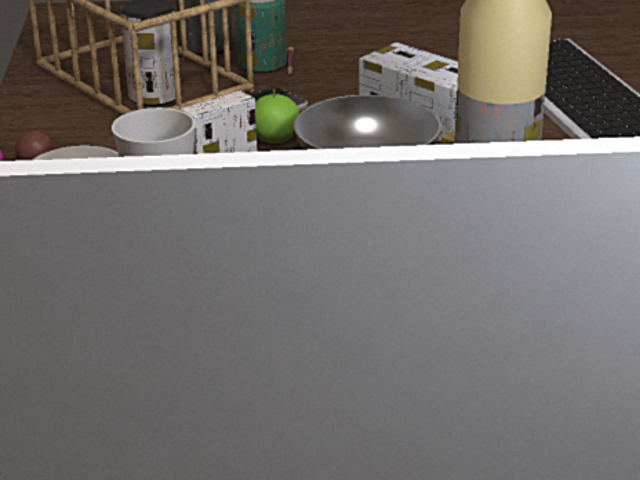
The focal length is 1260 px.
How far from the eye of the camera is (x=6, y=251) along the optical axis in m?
0.810

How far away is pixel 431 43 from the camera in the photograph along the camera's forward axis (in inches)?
69.79

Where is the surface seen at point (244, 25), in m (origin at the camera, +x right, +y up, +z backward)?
(-0.098, 0.280, -1.647)

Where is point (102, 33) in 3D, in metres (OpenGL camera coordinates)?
(-0.311, 0.295, -1.813)

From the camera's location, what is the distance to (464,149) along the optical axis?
80.8cm

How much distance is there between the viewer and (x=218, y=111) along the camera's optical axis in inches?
55.33

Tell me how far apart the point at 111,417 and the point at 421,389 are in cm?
21.8

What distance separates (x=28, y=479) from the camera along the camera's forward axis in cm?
90.3

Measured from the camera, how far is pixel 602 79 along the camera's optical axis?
1613mm

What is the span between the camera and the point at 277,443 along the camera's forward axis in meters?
0.903

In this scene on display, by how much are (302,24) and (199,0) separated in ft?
0.662

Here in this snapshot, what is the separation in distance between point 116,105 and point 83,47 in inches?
8.21

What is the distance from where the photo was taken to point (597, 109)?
60.24 inches

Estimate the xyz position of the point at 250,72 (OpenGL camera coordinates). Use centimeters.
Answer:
(-8.9, 21.5, -161.5)

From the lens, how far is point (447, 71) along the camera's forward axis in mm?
1497

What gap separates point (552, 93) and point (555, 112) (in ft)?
0.169
